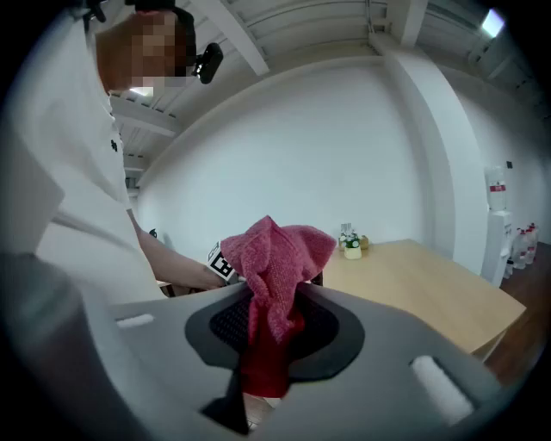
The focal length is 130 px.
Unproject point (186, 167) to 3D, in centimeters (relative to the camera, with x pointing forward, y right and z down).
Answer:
(167.4, -137.9, -77.8)

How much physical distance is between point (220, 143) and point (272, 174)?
0.839m

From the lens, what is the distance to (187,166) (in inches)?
65.59

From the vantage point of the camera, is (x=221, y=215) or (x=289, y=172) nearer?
(x=289, y=172)

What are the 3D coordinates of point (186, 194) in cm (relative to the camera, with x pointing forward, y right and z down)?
(171.5, -136.5, -36.7)

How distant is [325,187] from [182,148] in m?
2.243

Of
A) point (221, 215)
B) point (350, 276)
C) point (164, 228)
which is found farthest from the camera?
point (164, 228)

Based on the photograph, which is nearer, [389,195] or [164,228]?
[389,195]

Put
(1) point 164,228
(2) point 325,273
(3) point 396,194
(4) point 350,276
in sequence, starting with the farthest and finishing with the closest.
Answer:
(1) point 164,228 → (3) point 396,194 → (2) point 325,273 → (4) point 350,276

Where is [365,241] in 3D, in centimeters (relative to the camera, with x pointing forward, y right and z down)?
(86.1, 66.4, 17.3)

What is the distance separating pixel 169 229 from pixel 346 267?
9.153 ft

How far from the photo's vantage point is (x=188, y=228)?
5.844ft

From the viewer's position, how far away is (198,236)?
169.6cm

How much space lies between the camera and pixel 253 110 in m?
1.196

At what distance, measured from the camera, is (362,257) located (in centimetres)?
74.8

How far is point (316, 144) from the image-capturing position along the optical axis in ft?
3.351

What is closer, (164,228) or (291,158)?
(291,158)

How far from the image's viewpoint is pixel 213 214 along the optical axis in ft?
5.036

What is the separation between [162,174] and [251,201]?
2234mm

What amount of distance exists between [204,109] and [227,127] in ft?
1.856

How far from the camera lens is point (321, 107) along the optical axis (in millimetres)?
951

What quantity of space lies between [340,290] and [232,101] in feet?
6.841

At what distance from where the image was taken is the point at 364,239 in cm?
86.9
